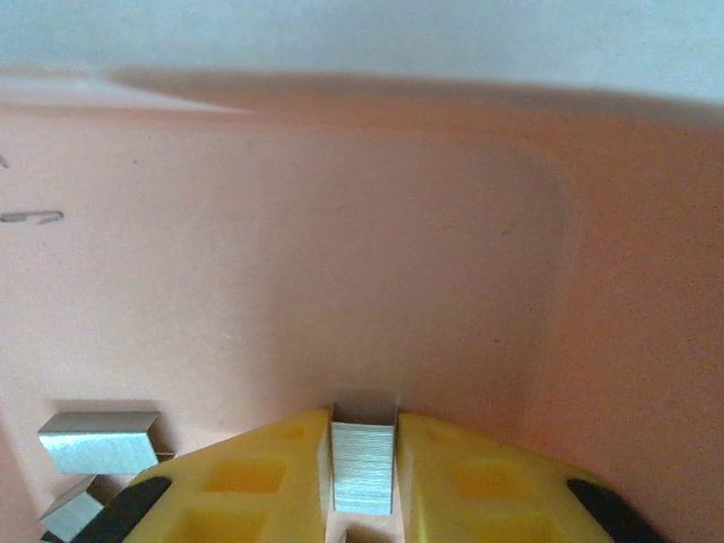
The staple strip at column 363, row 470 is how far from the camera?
8.9 cm
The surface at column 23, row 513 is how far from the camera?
11.6 cm
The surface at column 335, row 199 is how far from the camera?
7.2 cm
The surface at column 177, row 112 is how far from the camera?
6.9 cm
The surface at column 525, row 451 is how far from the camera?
7.1 cm
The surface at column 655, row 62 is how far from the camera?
6.0 cm
